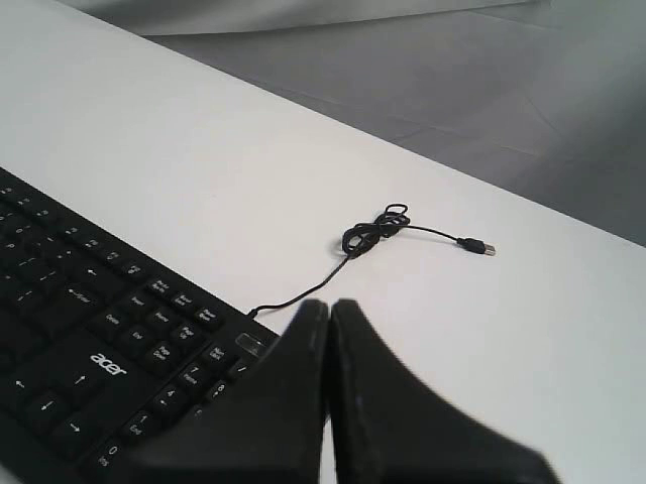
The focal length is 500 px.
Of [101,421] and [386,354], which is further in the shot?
[101,421]

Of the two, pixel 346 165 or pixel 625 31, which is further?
pixel 625 31

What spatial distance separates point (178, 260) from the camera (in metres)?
0.390

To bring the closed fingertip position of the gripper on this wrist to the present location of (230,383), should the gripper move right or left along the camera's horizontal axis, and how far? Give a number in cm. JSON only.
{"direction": "left", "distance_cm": 5.3}

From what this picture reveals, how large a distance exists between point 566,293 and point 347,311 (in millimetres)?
445

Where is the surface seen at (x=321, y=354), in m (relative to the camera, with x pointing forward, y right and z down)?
(0.089, 0.000, 0.024)

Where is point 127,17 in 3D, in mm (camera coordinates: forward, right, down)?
(1181, -457, -480)

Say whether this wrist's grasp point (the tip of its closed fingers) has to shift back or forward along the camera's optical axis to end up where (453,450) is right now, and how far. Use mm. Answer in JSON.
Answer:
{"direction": "back", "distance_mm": 65}

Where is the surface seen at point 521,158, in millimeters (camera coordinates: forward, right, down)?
(1017, 405, -127)

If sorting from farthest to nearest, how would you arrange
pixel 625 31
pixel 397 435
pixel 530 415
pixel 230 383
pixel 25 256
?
pixel 625 31
pixel 530 415
pixel 25 256
pixel 230 383
pixel 397 435

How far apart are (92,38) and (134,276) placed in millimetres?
531

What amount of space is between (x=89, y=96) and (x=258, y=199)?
0.251m

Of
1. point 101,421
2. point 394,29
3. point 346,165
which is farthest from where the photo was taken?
point 394,29

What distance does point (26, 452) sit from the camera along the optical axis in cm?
22.7

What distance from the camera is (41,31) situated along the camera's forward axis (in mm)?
691

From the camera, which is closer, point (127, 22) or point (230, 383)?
point (230, 383)

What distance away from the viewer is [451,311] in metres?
0.421

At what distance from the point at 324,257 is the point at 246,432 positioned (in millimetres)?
378

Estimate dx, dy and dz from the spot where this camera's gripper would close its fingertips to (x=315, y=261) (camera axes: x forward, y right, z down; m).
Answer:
(0.311, -0.007, 0.001)

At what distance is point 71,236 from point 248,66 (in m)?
0.884

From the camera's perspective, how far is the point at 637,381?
40.9 centimetres

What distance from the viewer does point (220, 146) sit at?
55.5 cm

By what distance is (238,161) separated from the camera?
0.538 m

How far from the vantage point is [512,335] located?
41.6cm

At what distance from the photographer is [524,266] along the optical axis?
19.88 inches

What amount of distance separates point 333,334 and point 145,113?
537 millimetres

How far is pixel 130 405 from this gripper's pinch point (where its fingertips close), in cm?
17.7
